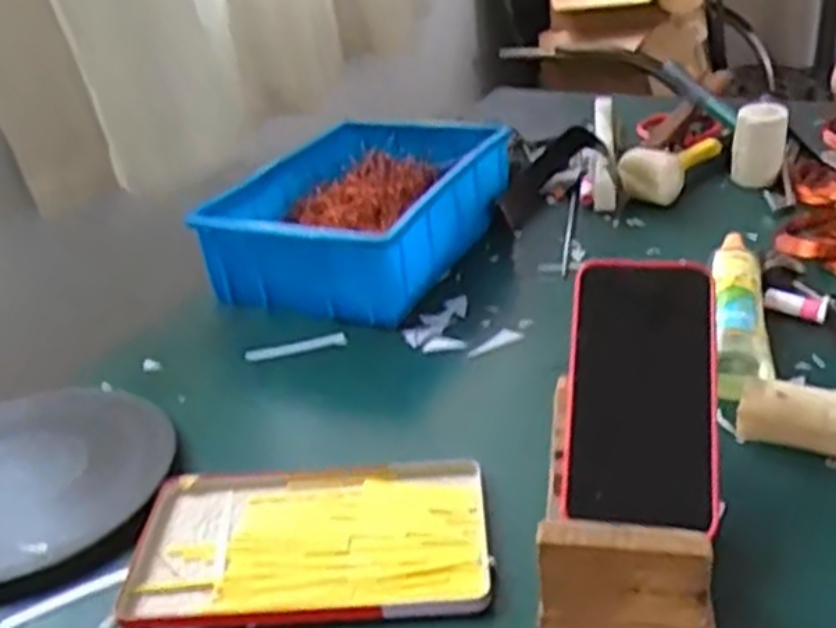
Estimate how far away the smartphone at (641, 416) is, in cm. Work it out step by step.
Edge pixels: (648, 261), (640, 524)
Real span across the line of sight ≈ 14.8 cm
Span in the image = sqrt((648 - 640)^2 + (524 - 261)^2) = 263 px
Focal length ≈ 890 px
Depth = focal length * real span / span in the image = 890 * 14.8 / 263 = 50.1 cm
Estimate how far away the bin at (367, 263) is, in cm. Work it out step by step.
Edge pixels: (184, 219), (490, 219)
Real span across the line of sight ≈ 28.7 cm
Span in the image = 490 - 184 = 306 px
Depth = focal length * real span / span in the image = 890 * 28.7 / 306 = 83.5 cm
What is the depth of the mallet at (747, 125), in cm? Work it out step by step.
Edge pixels: (662, 71), (789, 120)
Real span across the line of sight ≈ 15.1 cm
Span in the image = sqrt((789 - 662)^2 + (120 - 71)^2) = 136 px
Depth = focal length * real span / span in the image = 890 * 15.1 / 136 = 98.8 cm
